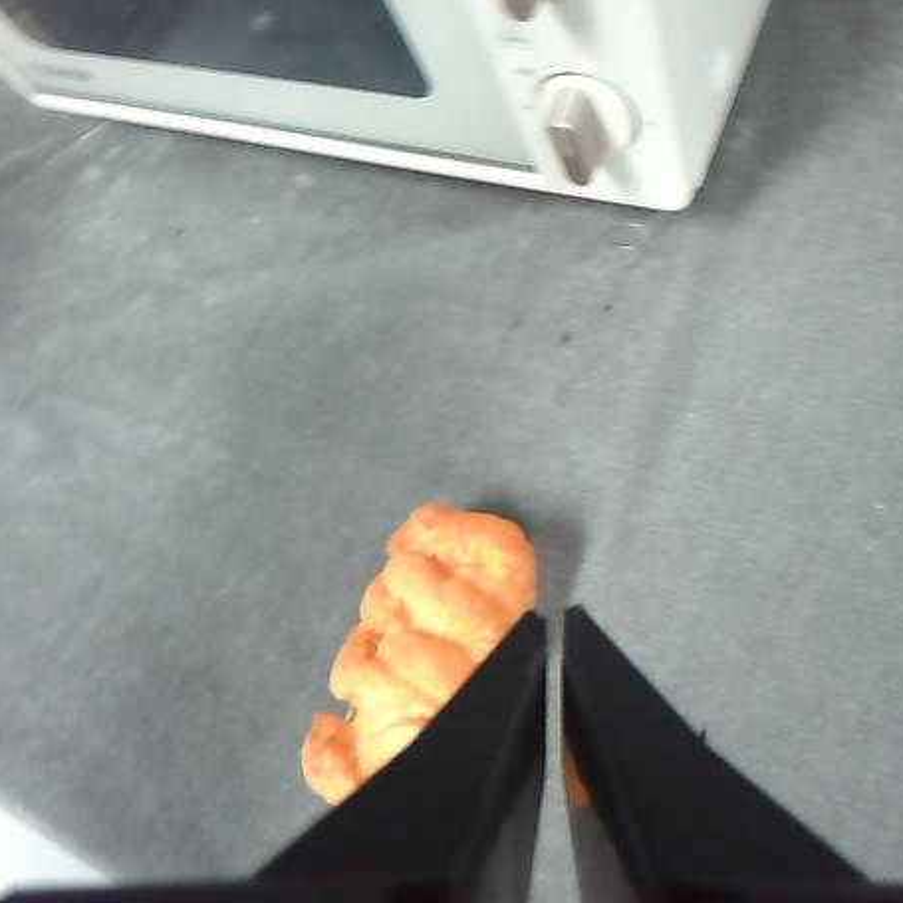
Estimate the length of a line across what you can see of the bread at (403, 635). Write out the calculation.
Actual span: about 10.1 cm
Endpoints: (301, 747), (510, 518)
Apparent span = sqrt((510 - 301)^2 + (747 - 518)^2) = 310 px
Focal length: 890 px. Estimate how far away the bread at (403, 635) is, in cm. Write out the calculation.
Distance from the camera = focal length * actual span / apparent span = 890 * 10.1 / 310 = 29.0 cm
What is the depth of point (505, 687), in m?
0.097
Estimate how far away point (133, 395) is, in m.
0.412
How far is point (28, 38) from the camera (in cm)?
42.7
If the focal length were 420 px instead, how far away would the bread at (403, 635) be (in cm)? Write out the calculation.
Distance from the camera = focal length * actual span / apparent span = 420 * 10.1 / 310 = 13.7 cm
